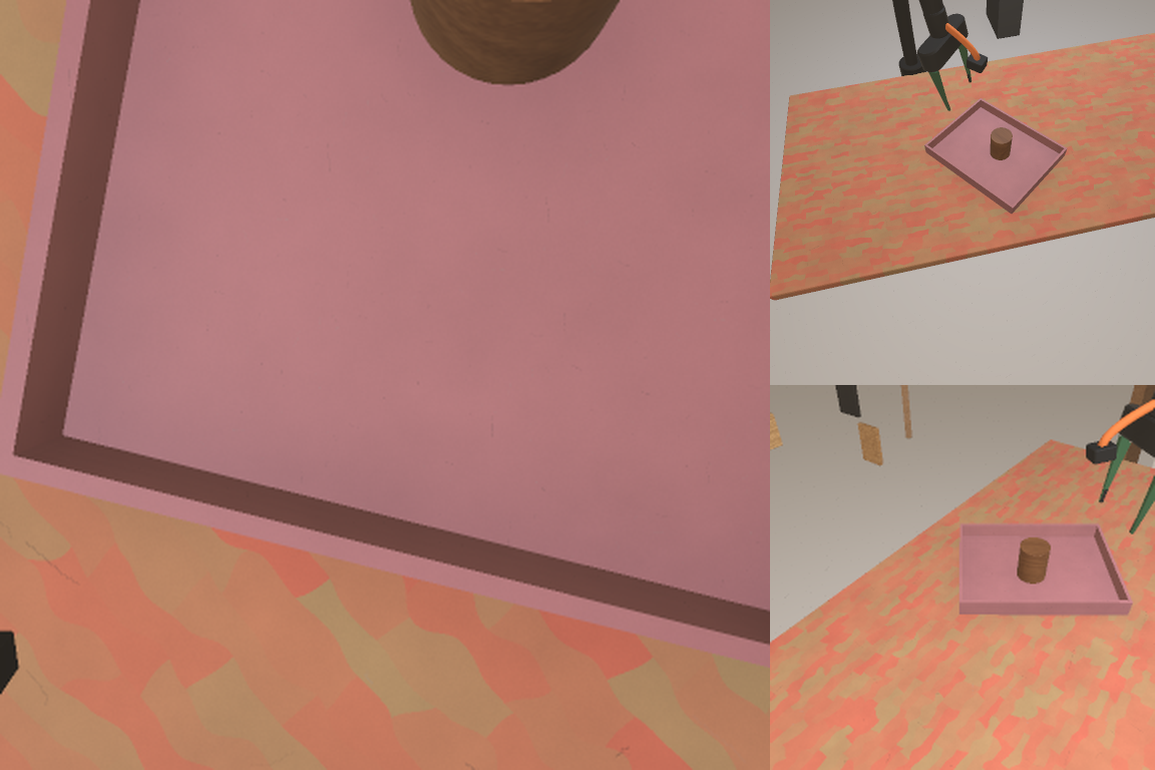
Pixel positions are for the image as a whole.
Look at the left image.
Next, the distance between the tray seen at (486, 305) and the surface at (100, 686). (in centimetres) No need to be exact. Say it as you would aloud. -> Seventeen centimetres
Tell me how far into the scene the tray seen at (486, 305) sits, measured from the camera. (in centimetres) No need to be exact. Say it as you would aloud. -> Twenty-four centimetres
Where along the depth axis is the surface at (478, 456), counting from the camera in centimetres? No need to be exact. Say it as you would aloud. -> Twenty-five centimetres
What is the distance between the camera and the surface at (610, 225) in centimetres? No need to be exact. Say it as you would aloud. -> Twenty-three centimetres
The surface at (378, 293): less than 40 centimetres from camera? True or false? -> True
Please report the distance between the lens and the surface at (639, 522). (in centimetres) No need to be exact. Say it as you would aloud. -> Twenty-four centimetres
